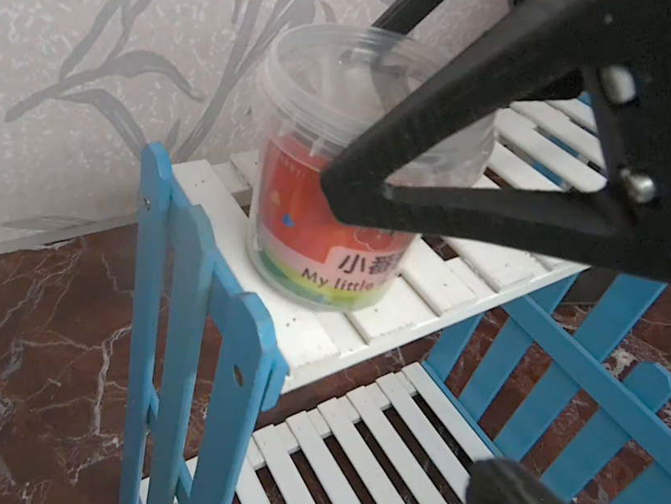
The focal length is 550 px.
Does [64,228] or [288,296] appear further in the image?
[64,228]

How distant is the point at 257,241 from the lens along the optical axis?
0.604 ft

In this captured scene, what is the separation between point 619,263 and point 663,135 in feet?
0.10

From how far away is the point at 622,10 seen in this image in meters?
0.10

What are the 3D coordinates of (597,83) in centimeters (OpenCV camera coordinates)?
(4.8, -3.1, 11.7)

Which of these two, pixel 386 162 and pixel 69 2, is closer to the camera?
pixel 386 162

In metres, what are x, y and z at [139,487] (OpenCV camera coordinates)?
(-0.127, 0.140, 0.351)

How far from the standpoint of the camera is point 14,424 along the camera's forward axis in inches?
15.72

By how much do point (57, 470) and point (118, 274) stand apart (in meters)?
0.19

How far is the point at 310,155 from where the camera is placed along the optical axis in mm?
152

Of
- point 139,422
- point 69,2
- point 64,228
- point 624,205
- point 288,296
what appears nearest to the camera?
point 624,205

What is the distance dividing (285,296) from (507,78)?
0.329 feet

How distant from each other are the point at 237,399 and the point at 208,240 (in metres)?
0.05

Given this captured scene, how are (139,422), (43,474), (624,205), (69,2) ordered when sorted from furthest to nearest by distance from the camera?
(69,2)
(43,474)
(139,422)
(624,205)

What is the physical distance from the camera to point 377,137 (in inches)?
5.34

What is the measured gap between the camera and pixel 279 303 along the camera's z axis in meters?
0.19

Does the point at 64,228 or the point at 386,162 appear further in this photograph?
the point at 64,228

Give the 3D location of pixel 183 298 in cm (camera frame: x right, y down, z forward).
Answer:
(-5.7, 1.6, 20.0)

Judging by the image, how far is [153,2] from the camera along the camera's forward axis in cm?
48.3

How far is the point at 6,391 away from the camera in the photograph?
1.355 feet

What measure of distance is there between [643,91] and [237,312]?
10.9 centimetres

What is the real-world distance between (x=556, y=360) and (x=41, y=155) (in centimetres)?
47.2

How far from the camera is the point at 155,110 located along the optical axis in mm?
559
